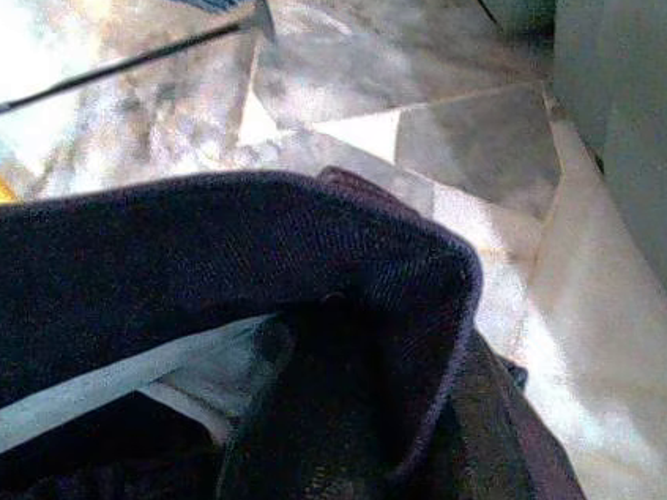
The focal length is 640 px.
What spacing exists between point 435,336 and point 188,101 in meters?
1.052

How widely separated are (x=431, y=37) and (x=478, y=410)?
3.486 feet

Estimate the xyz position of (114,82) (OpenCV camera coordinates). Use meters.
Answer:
(-0.376, -0.286, 1.101)

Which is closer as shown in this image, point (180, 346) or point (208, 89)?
point (180, 346)

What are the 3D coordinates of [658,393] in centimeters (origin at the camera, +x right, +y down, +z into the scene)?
(37.8, 16.7, 73.5)

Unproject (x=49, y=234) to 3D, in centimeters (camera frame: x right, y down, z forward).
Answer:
(-3.0, -0.2, 6.7)

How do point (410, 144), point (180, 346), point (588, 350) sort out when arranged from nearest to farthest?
point (180, 346)
point (588, 350)
point (410, 144)

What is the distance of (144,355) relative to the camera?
0.300 ft

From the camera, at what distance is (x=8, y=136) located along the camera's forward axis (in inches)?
42.21

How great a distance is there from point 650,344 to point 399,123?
1.514 ft

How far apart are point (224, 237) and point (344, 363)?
19mm

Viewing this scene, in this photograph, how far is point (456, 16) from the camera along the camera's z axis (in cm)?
106.5

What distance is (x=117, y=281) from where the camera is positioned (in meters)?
0.076

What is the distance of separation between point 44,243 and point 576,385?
0.770 meters

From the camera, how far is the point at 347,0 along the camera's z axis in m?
1.123

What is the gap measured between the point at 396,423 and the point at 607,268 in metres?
0.830

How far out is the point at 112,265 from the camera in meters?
0.073

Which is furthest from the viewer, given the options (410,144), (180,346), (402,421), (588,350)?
(410,144)

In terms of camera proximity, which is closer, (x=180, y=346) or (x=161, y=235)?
(x=161, y=235)

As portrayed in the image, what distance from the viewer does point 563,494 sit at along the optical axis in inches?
2.34

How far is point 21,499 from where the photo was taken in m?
0.094

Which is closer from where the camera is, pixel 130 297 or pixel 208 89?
pixel 130 297

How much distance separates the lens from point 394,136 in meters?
0.958
